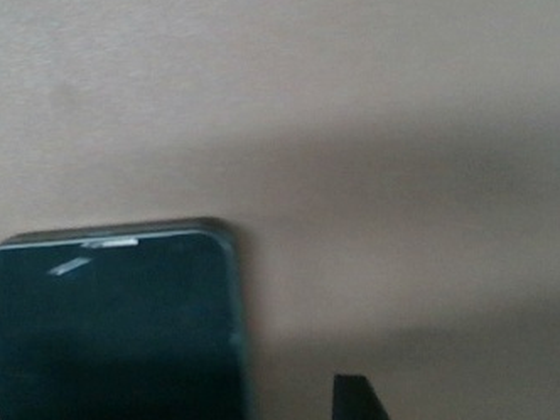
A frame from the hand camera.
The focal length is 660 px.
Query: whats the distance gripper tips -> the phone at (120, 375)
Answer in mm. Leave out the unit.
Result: 20
